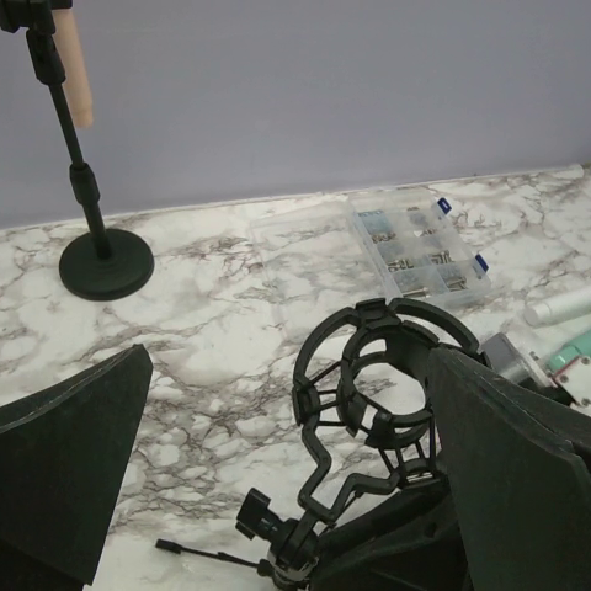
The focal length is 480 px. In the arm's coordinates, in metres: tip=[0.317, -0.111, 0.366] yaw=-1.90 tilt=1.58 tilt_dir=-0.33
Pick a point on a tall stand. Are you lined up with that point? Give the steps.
Tall stand: pixel (89, 198)
Where the gripper would land if lowered vertically: (246, 583)
Error right in the picture ≈ -0.198 m
Error up in the picture ≈ 0.329 m
Picture right, in the arm's axes = (cos(yaw), sin(yaw)) = (cos(-1.90), sin(-1.90)) = (-0.323, -0.946)
Picture up, in the arm's axes = (-sin(yaw), cos(yaw)) = (0.946, -0.323)
Move = error right · picture right + error up · picture up = -0.198 · (-0.323, -0.946) + 0.329 · (0.946, -0.323) = (0.375, 0.081) m
New position = tip + move = (0.317, -0.111) + (0.375, 0.081) = (0.692, -0.030) m
Length of the move = √(0.375² + 0.081²) = 0.384 m
Lined up (within 0.02 m)? 0.384 ≥ 0.02, so no
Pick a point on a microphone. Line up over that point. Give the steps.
Microphone: pixel (76, 73)
Where the gripper would land if lowered vertically: (246, 583)
Error right in the picture ≈ -0.197 m
Error up in the picture ≈ 0.365 m
Picture right, in the arm's axes = (cos(yaw), sin(yaw)) = (cos(-1.90), sin(-1.90)) = (-0.323, -0.946)
Picture up, in the arm's axes = (-sin(yaw), cos(yaw)) = (0.946, -0.323)
Move = error right · picture right + error up · picture up = -0.197 · (-0.323, -0.946) + 0.365 · (0.946, -0.323) = (0.409, 0.068) m
New position = tip + move = (0.317, -0.111) + (0.409, 0.068) = (0.726, -0.043) m
Length of the move = √(0.409² + 0.068²) = 0.415 m
Already lined up (within 0.02 m)? 0.415 ≥ 0.02, so no
